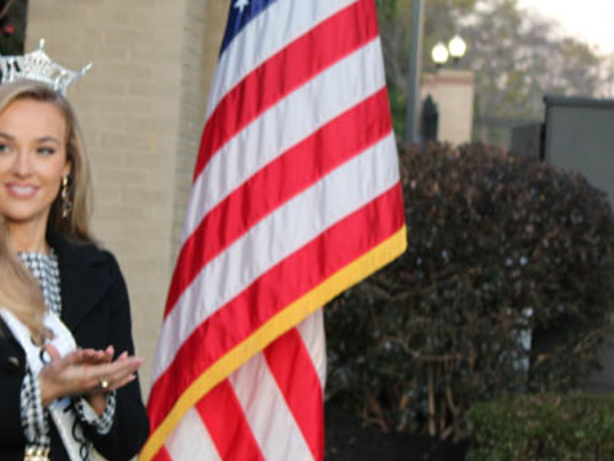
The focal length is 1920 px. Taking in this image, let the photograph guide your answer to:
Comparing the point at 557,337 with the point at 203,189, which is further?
the point at 557,337

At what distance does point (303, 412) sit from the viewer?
491cm

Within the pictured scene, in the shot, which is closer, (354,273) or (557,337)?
(354,273)

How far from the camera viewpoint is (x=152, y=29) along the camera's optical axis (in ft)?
31.7

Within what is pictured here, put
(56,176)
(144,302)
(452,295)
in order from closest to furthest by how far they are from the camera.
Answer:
(56,176) → (144,302) → (452,295)

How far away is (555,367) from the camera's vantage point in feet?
39.0

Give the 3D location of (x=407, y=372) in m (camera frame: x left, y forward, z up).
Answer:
(-0.60, 11.49, -0.85)

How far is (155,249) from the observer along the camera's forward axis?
9.66 metres

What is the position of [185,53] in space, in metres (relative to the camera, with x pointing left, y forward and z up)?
(0.61, 9.72, 0.89)

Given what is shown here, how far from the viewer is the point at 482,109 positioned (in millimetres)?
58975

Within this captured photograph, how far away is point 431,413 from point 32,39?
3.40 m

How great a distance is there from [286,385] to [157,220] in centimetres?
480

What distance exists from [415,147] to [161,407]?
727 centimetres

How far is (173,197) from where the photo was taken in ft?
31.6

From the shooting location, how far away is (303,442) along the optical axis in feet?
16.0

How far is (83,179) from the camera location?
4113 millimetres

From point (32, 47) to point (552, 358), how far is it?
4.00m

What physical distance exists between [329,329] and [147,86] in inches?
102

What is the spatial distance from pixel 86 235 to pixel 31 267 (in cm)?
24

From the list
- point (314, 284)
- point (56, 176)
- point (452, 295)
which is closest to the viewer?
point (56, 176)

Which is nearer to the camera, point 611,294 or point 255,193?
point 255,193

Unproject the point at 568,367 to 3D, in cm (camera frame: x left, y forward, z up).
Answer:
(-161, 1193, -85)

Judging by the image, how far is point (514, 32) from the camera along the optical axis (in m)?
60.3
